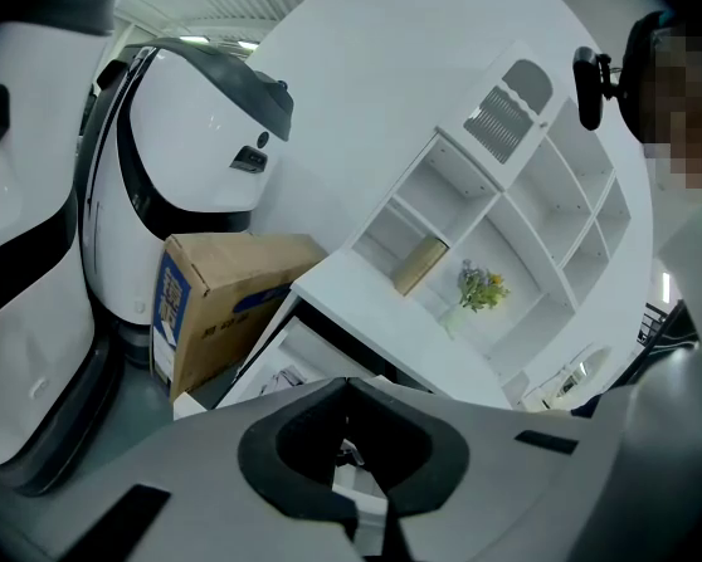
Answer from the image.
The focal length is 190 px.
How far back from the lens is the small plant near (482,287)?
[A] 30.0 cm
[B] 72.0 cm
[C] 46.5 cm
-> [B] 72.0 cm
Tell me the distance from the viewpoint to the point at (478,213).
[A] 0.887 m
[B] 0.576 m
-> [B] 0.576 m
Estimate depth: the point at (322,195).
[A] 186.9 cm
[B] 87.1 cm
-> [B] 87.1 cm
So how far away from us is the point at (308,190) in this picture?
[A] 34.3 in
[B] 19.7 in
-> [A] 34.3 in
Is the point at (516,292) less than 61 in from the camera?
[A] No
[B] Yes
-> [B] Yes
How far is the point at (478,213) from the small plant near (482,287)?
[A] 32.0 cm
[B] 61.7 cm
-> [A] 32.0 cm
